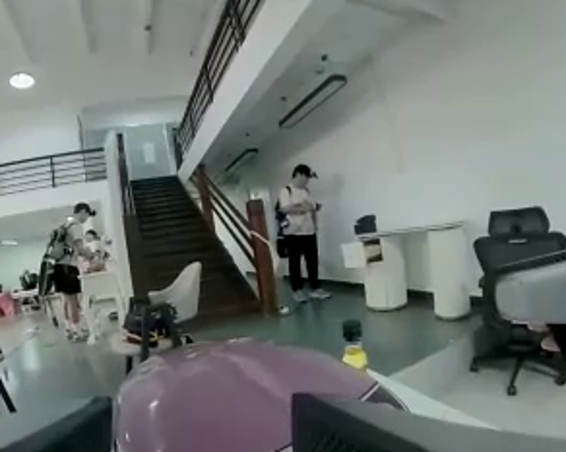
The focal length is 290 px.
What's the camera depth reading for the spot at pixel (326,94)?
3.01 m

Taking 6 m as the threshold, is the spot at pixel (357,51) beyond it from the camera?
no

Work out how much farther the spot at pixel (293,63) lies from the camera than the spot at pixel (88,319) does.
0.47 m

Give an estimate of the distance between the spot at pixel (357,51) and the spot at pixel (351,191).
1.56 m

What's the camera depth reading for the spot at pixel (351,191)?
3.67 m

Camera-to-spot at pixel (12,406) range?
0.87 m

